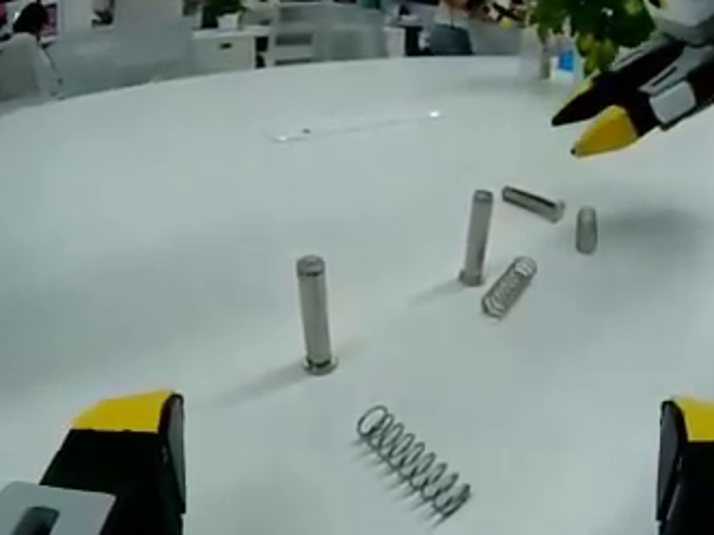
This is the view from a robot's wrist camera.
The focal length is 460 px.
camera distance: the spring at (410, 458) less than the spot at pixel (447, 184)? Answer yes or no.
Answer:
yes
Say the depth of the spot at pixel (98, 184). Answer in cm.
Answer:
~41.8 centimeters
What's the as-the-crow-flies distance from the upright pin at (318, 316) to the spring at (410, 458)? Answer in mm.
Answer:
~72 millimeters
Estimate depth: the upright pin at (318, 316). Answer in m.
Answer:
~0.200 meters
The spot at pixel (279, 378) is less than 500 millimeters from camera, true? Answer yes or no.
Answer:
yes
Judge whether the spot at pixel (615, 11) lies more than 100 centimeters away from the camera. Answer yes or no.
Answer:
no
